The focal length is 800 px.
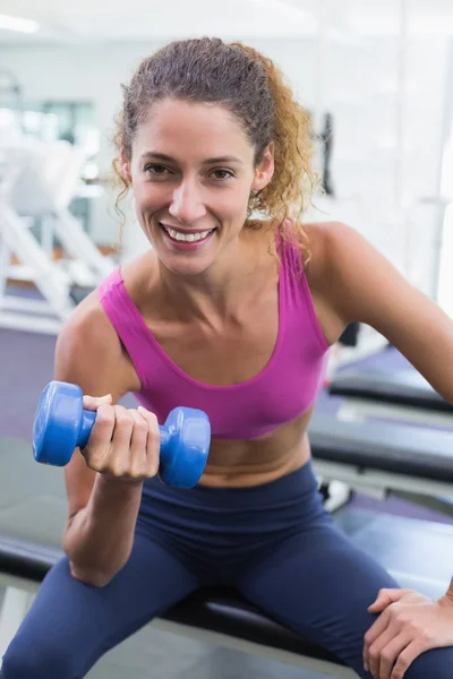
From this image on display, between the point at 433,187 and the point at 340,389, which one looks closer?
the point at 340,389

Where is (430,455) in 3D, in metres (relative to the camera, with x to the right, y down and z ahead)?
(0.47, 0.27, 1.86)

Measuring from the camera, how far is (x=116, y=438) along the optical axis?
2.54 ft

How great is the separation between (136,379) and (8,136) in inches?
158

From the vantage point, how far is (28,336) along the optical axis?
480 cm

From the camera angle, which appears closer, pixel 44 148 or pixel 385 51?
pixel 44 148

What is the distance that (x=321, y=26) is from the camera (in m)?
3.78

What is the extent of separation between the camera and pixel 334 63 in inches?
228

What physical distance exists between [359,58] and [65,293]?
8.85 ft

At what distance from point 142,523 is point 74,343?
1.04 ft

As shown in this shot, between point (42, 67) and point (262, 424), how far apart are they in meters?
8.09

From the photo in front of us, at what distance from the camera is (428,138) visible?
5547 mm

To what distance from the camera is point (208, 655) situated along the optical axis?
1666 millimetres

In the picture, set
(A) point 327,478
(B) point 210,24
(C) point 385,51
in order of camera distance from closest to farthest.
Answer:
(A) point 327,478 < (C) point 385,51 < (B) point 210,24

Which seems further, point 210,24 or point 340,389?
point 210,24

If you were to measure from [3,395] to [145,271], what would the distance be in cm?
258

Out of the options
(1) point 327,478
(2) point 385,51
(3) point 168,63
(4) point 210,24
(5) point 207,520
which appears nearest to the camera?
(3) point 168,63

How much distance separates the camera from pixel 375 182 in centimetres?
504

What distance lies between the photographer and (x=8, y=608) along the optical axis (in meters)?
1.40

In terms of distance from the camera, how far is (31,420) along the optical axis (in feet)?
10.5

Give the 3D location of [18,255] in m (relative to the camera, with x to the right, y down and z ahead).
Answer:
(-1.21, -0.49, 4.64)

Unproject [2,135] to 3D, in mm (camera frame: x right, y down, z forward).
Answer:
(-1320, -1207, 4727)

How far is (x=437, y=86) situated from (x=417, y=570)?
4715 millimetres
